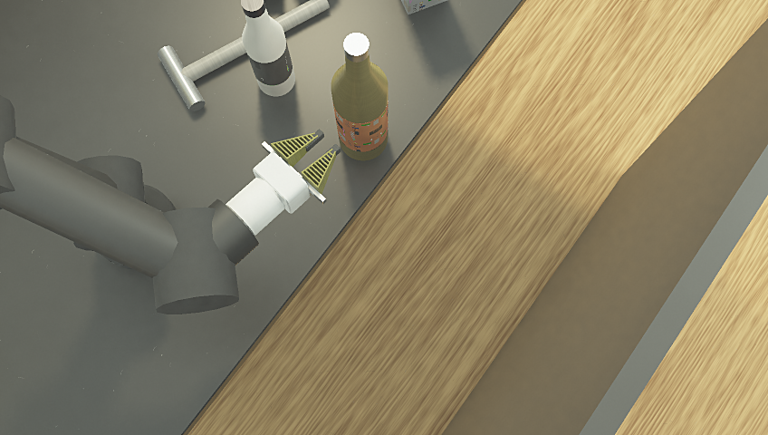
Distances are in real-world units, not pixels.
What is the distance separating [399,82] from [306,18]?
18.3cm

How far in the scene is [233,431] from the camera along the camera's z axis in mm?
1789

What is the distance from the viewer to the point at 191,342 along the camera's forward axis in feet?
3.65

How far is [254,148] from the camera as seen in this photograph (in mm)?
1193

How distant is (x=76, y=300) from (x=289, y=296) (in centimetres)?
31.2

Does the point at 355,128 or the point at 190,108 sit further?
the point at 190,108

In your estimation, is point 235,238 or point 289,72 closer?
point 235,238

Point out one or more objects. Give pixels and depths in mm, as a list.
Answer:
- bottle (267, 50): 1076 mm

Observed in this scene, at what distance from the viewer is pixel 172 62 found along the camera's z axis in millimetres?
1202

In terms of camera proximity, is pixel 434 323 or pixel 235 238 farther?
pixel 434 323

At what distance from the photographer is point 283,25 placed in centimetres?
122.4

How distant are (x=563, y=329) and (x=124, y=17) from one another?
84.7cm

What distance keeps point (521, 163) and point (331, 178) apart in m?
0.90

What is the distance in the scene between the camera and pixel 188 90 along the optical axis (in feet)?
3.90

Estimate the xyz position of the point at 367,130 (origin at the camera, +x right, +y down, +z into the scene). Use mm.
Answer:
(-23, -121, 1068)

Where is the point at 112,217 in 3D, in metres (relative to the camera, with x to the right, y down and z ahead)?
(-0.292, 0.000, 0.829)

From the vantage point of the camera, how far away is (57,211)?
0.81 meters

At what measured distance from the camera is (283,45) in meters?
1.10
